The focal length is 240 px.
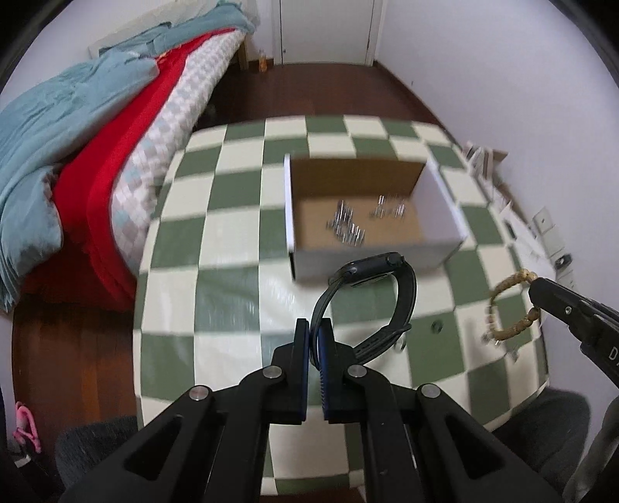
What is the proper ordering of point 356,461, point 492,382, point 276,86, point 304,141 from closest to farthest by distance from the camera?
point 356,461
point 492,382
point 304,141
point 276,86

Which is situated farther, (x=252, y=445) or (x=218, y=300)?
(x=218, y=300)

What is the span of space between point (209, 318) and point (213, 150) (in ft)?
0.95

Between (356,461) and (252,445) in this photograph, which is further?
(356,461)

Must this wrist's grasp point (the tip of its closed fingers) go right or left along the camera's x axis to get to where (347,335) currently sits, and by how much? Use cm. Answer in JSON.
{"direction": "right", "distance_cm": 3.8}

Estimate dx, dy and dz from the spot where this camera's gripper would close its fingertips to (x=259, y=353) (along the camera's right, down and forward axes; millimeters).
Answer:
(-53, 58, 95)

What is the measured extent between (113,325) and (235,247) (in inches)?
30.63

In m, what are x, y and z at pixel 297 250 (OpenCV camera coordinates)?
(-0.012, -0.010, 0.200)

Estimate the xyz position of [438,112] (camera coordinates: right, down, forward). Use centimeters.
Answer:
(77.6, -92.0, 108.4)

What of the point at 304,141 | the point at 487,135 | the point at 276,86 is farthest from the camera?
the point at 276,86

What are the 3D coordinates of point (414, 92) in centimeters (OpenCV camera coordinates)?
(73.8, -121.4, 125.8)

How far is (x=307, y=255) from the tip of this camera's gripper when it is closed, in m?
0.09

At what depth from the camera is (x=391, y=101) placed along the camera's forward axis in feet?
4.30

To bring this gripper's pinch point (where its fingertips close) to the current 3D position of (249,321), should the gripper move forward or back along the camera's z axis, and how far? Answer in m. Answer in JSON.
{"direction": "forward", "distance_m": 0.110}

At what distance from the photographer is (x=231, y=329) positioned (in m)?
0.23

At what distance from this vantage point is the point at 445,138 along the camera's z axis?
40.8cm

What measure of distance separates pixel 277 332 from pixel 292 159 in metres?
0.19

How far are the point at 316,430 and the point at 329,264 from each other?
0.17m

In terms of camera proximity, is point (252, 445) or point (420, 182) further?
point (420, 182)

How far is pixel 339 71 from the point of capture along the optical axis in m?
1.55

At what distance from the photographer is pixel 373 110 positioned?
1220mm

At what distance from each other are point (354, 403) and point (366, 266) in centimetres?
7.7

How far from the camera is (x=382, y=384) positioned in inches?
2.64

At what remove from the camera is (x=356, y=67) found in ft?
5.34

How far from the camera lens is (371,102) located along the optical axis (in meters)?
1.27

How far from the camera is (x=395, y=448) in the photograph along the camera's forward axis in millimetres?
41

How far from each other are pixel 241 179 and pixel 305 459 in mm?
367
